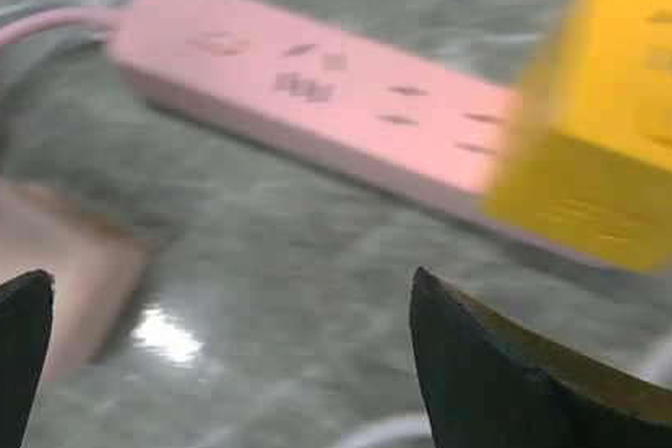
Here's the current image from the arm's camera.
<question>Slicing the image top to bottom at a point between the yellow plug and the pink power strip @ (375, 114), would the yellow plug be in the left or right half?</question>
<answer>right</answer>
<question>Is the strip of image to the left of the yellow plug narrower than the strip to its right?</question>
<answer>no</answer>
